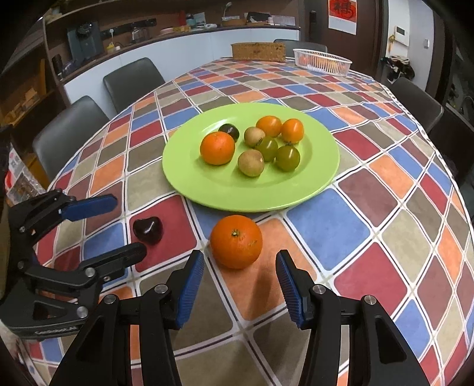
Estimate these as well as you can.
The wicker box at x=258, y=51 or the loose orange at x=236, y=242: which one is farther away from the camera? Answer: Looking at the wicker box at x=258, y=51 and the loose orange at x=236, y=242, the one further back is the wicker box.
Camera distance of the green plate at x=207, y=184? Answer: The green plate at x=207, y=184 is at a depth of 7.0 inches.
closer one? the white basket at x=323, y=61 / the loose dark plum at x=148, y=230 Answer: Between the white basket at x=323, y=61 and the loose dark plum at x=148, y=230, the one more in the foreground is the loose dark plum.
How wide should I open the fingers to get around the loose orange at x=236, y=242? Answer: For the loose orange at x=236, y=242, the width is 1.5 inches.
